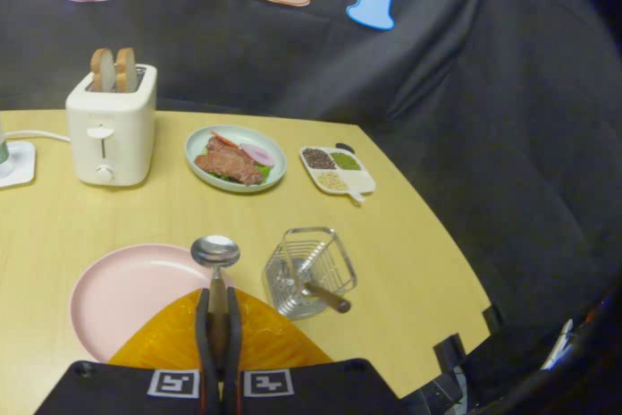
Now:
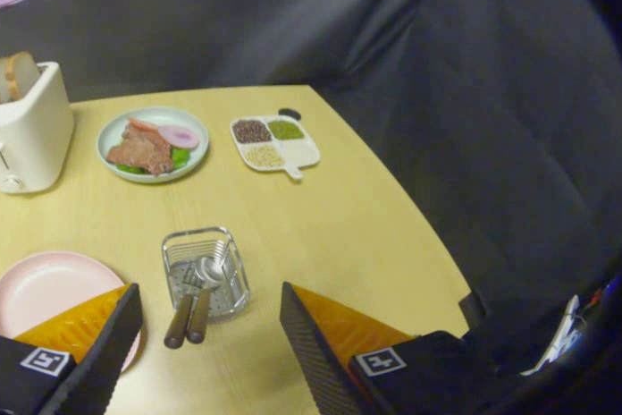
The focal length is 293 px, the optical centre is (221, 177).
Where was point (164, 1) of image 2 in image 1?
[244, 27]
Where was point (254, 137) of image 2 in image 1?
[321, 164]
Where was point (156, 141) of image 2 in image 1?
[243, 156]
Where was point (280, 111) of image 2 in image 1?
[337, 144]
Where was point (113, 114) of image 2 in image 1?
[195, 126]
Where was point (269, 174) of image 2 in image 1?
[336, 197]
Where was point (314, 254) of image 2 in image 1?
[375, 265]
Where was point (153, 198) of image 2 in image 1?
[240, 205]
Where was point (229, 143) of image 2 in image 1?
[300, 166]
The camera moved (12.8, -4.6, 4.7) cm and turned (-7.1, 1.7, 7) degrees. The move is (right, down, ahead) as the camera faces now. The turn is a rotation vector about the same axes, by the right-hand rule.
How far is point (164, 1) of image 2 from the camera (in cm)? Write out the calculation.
In image 1: (244, 27)
Lens distortion: too large to triangulate
Depth: about 57.7 cm
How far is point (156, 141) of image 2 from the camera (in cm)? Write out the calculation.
In image 1: (243, 156)
Lens distortion: small
With the camera's turn undone = (243, 156) rotated by (7.1, -1.7, -7) degrees = (230, 117)
Shift in x = 230 - 156 = 74 px
Pixels from centre = 230 - 221 = 9 px
Depth = (focal length * move right - pixels from centre * move ahead) / shift = (293 * 12.8 - 9 * 4.7) / 74 = (3750.4 - 42.3) / 74 = 3708.1 / 74 = 50.1 cm
